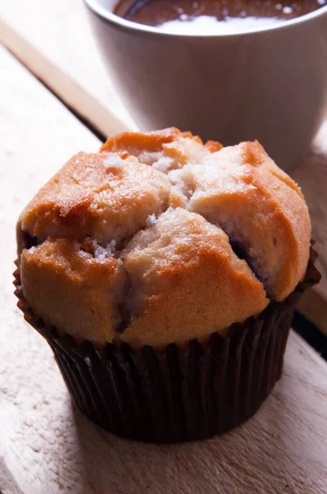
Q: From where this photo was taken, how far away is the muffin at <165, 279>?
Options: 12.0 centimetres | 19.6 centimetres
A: 19.6 centimetres
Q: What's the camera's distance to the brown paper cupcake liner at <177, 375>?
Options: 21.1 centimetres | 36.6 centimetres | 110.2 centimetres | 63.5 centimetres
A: 21.1 centimetres
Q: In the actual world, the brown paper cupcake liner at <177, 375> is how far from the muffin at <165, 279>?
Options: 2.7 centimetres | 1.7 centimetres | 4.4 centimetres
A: 2.7 centimetres
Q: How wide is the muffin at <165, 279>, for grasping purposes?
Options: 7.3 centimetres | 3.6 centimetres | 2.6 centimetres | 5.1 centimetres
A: 7.3 centimetres
